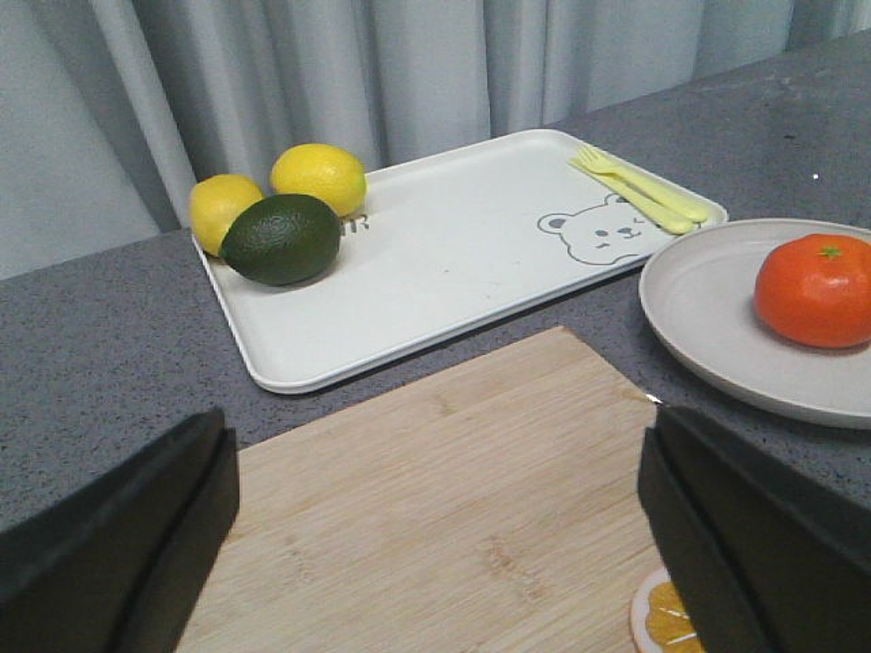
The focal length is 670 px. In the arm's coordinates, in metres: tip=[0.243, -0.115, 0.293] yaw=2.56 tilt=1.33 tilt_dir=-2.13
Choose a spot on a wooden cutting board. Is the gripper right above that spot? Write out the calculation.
Wooden cutting board: at (457, 513)
Going straight down, the gripper lands: below the image
Error right in the image: about 0.003 m
Error up in the image: about 0.121 m
Image right, in the arm's axes = (cos(yaw), sin(yaw)) = (cos(2.56), sin(2.56)) = (-0.836, 0.549)
Image up, in the arm's axes = (-sin(yaw), cos(yaw)) = (-0.549, -0.836)
Move = error right * image right + error up * image up = 0.003 * (-0.836, 0.549) + 0.121 * (-0.549, -0.836) = (-0.069, -0.100) m
New position = tip + move = (0.243, -0.115) + (-0.069, -0.100) = (0.174, -0.215) m
Distance to move = sqrt((-0.069)^2 + (-0.100)^2) = 0.121 m
Lined up (within 0.02 m)? 0.121 >= 0.02, so no
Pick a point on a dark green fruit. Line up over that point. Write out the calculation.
Dark green fruit: at (282, 241)
Going straight down, the gripper lands: below the image
Error right in the image: about -0.114 m
Error up in the image: about 0.337 m
Image right, in the arm's axes = (cos(yaw), sin(yaw)) = (cos(2.56), sin(2.56)) = (-0.836, 0.549)
Image up, in the arm's axes = (-sin(yaw), cos(yaw)) = (-0.549, -0.836)
Move = error right * image right + error up * image up = -0.114 * (-0.836, 0.549) + 0.337 * (-0.549, -0.836) = (-0.090, -0.344) m
New position = tip + move = (0.243, -0.115) + (-0.090, -0.344) = (0.153, -0.459) m
Distance to move = sqrt((-0.090)^2 + (-0.344)^2) = 0.356 m
Lined up already (within 0.02 m)? 0.356 >= 0.02, so no
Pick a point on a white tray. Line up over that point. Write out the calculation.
White tray: at (472, 234)
Going straight down, the gripper lands: below the image
Error right in the image: about 0.024 m
Error up in the image: about 0.410 m
Image right, in the arm's axes = (cos(yaw), sin(yaw)) = (cos(2.56), sin(2.56)) = (-0.836, 0.549)
Image up, in the arm's axes = (-sin(yaw), cos(yaw)) = (-0.549, -0.836)
Move = error right * image right + error up * image up = 0.024 * (-0.836, 0.549) + 0.410 * (-0.549, -0.836) = (-0.245, -0.330) m
New position = tip + move = (0.243, -0.115) + (-0.245, -0.330) = (-0.002, -0.445) m
Distance to move = sqrt((-0.245)^2 + (-0.330)^2) = 0.411 m
Lined up already (within 0.02 m)? 0.411 >= 0.02, so no
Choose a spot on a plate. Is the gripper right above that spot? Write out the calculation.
Plate: at (697, 282)
Going straight down, the gripper lands: below the image
Error right in the image: about 0.175 m
Error up in the image: about 0.316 m
Image right, in the arm's axes = (cos(yaw), sin(yaw)) = (cos(2.56), sin(2.56)) = (-0.836, 0.549)
Image up, in the arm's axes = (-sin(yaw), cos(yaw)) = (-0.549, -0.836)
Move = error right * image right + error up * image up = 0.175 * (-0.836, 0.549) + 0.316 * (-0.549, -0.836) = (-0.320, -0.168) m
New position = tip + move = (0.243, -0.115) + (-0.320, -0.168) = (-0.077, -0.283) m
Distance to move = sqrt((-0.320)^2 + (-0.168)^2) = 0.361 m
Lined up (within 0.02 m)? 0.361 >= 0.02, so no
